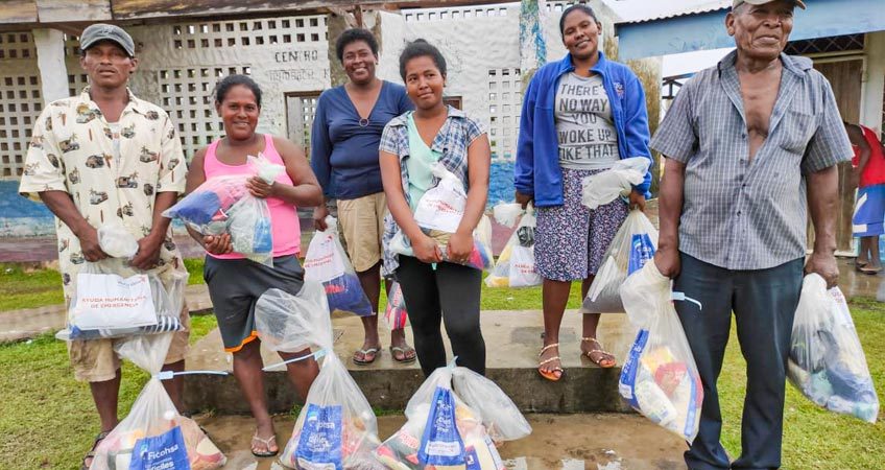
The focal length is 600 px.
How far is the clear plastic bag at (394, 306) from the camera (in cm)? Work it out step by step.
Edge pixels: (393, 282), (402, 328)
Physical size ≈ 24.4 cm
Size in the image = √((402 − 393)² + (328 − 282)²) = 47 px
Distance from the camera = focal length × physical size ÷ size in the image = 600 × 24.4 ÷ 47 = 311.5 cm
